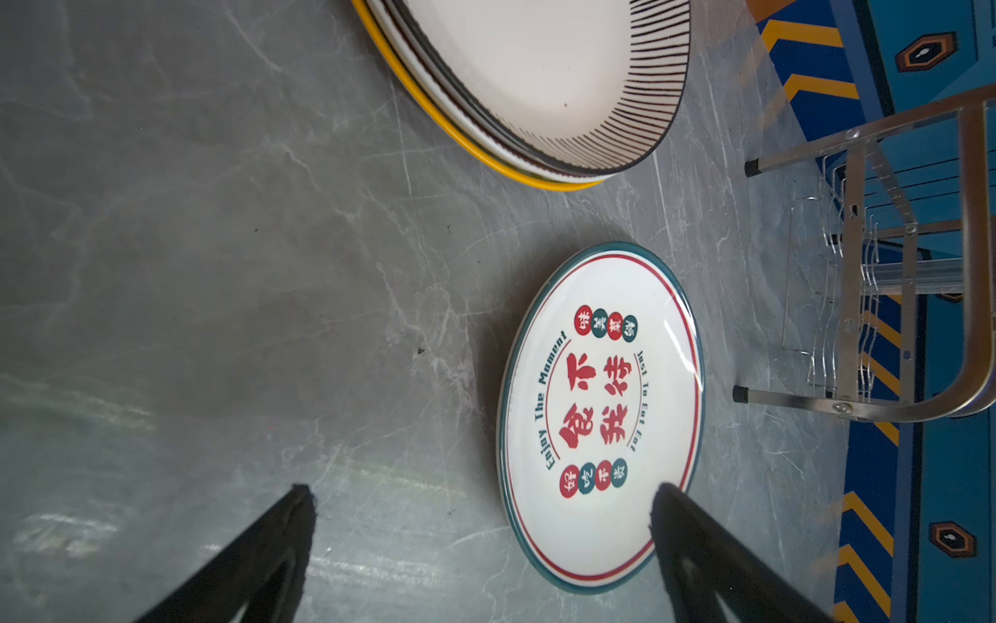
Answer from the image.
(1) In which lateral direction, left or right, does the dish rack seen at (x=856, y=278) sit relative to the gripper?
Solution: right
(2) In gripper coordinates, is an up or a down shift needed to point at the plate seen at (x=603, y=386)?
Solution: down
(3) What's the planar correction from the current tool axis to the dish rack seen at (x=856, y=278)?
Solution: 31.9 cm right, 2.8 cm down
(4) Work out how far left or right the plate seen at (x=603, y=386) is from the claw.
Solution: 7.7 cm right
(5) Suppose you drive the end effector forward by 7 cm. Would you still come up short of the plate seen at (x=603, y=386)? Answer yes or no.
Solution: yes
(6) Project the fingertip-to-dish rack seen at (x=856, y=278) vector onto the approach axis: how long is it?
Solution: 21.6 cm
